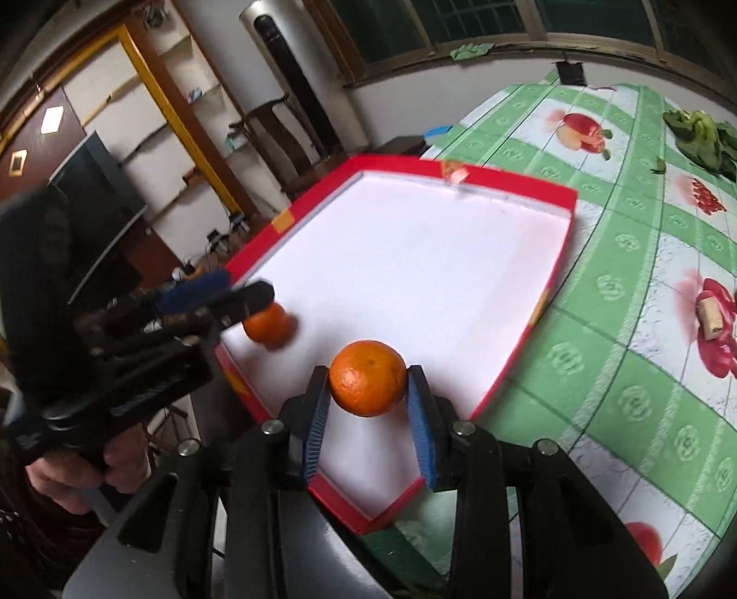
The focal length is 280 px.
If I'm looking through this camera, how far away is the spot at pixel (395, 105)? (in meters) Roughly 1.475 m.
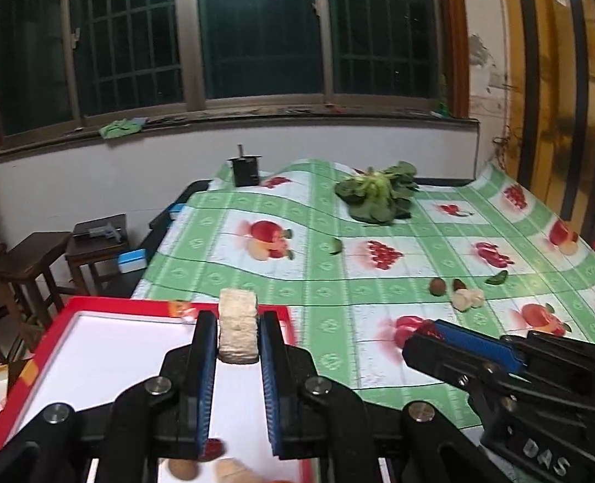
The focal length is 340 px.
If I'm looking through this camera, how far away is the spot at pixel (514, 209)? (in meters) Roughly 0.674 m.
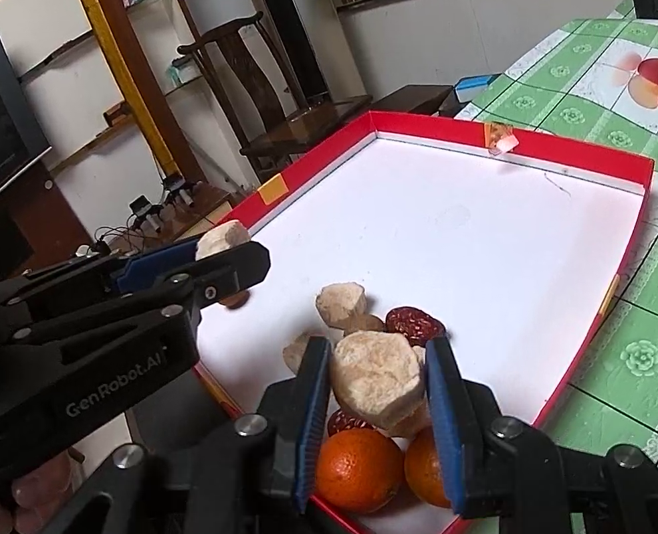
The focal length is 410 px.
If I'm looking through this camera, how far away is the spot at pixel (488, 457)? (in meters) Roughly 0.071 m.
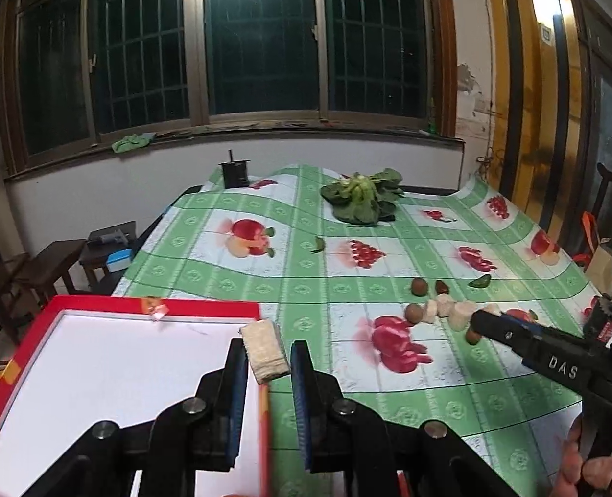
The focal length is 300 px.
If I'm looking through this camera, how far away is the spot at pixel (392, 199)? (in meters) Roughly 0.640 m.
